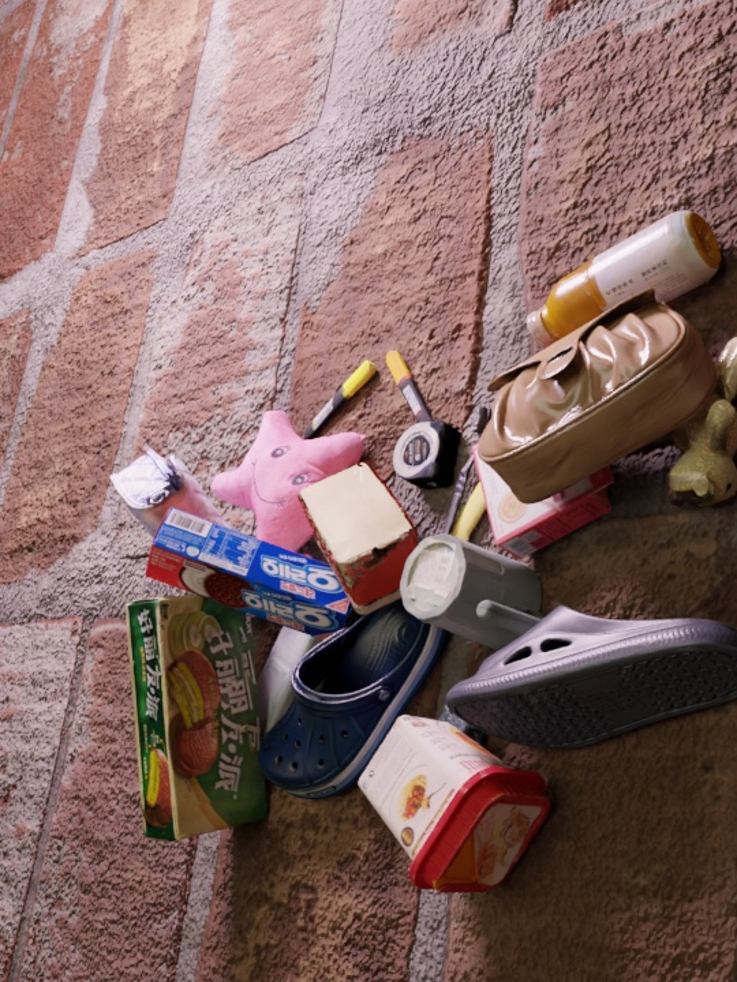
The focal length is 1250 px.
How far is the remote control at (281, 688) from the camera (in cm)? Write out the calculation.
Opposite edges: (305, 632), (263, 730)
Actual size parallel to the image plane ≈ 11.2 cm
Apparent size = √((305 - 263)² + (730 - 632)²) = 107 px
Distance from the camera = focal length × actual size / apparent size = 1250 × 11.2 / 107 = 130.8 cm
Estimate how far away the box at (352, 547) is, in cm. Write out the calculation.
Opposite edges: (330, 475), (397, 599)
Actual size parallel to the image plane ≈ 13.8 cm
Apparent size = √((397 - 330)² + (599 - 475)²) = 141 px
Distance from the camera = focal length × actual size / apparent size = 1250 × 13.8 / 141 = 122.3 cm
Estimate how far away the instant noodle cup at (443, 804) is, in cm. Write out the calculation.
Opposite edges: (365, 767), (522, 857)
Actual size parallel to the image plane ≈ 15.0 cm
Apparent size = √((522 - 365)² + (857 - 767)²) = 181 px
Distance from the camera = focal length × actual size / apparent size = 1250 × 15.0 / 181 = 103.6 cm
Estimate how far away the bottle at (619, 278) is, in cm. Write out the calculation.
Opposite edges: (531, 332), (715, 235)
Actual size parallel to the image plane ≈ 19.0 cm
Apparent size = √((715 - 531)² + (332 - 235)²) = 208 px
Distance from the camera = focal length × actual size / apparent size = 1250 × 19.0 / 208 = 114.2 cm
